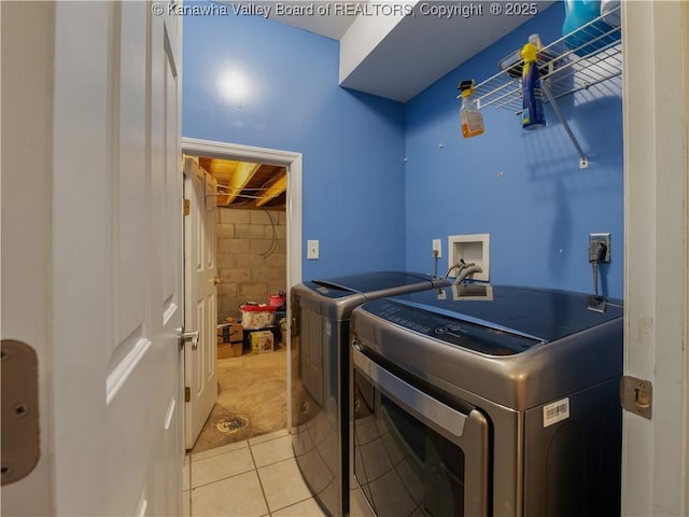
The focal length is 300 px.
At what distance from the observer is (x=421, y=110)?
206cm

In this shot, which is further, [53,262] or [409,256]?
[409,256]

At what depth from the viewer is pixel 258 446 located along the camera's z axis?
186cm

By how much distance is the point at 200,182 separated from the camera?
2.12m

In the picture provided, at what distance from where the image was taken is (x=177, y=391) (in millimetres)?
946

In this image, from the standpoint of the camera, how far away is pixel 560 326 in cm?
71

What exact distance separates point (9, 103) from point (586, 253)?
5.18ft

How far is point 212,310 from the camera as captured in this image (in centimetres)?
235

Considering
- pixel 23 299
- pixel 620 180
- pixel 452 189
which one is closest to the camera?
pixel 23 299

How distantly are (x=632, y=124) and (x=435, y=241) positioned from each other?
151 cm

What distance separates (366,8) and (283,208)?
3.57 m

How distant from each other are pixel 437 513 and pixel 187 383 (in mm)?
1612

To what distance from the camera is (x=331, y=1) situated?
166cm

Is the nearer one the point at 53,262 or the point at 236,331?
the point at 53,262

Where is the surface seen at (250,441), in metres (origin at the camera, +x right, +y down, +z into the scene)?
(-0.60, 1.16, 1.91)

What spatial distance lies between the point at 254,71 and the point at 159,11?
49.7 inches

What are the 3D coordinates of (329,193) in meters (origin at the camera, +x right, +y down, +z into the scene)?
(-0.10, -0.43, 1.99)

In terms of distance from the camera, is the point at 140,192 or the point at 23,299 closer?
the point at 23,299

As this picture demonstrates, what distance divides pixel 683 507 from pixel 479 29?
181 cm

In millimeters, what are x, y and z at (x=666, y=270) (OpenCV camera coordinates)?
(454, 17, 423)

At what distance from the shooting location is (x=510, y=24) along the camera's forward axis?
143 cm

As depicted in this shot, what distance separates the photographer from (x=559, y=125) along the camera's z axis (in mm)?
1297

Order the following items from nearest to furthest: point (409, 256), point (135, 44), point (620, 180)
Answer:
point (135, 44) → point (620, 180) → point (409, 256)
